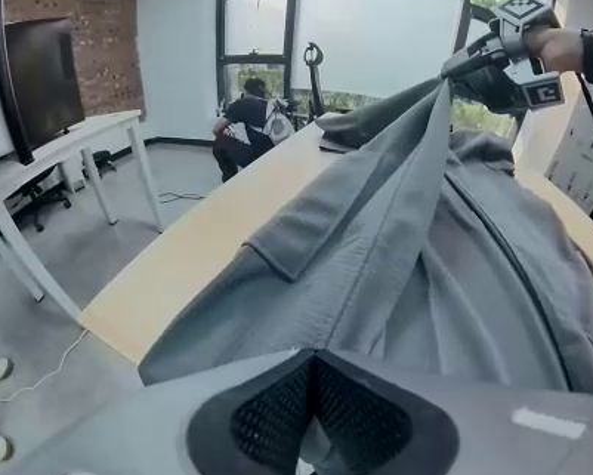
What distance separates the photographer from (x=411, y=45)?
1.61 meters

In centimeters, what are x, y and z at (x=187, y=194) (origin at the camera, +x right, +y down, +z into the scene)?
(-89.8, -35.3, 173.0)

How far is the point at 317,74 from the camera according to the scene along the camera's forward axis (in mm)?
1463

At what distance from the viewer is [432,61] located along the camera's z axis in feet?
5.35

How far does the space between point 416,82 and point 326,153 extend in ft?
7.42

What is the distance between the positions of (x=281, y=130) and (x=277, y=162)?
3.423 feet

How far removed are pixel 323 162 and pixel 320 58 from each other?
1687 millimetres

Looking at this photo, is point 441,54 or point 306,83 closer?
point 441,54

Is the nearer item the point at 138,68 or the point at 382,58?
the point at 382,58

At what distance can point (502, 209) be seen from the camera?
30.0cm

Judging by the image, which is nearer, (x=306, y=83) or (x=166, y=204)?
(x=166, y=204)

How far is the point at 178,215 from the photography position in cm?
150.1

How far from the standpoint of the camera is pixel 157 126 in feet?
8.83

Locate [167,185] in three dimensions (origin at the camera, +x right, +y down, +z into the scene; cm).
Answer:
(-115.0, -46.5, 183.7)

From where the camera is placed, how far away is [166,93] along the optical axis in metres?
2.35

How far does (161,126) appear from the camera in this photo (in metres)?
2.67

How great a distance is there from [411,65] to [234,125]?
1839mm

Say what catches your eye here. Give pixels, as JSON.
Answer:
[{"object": "grey cloth", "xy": [454, 270]}, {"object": "monitor", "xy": [42, 92]}]
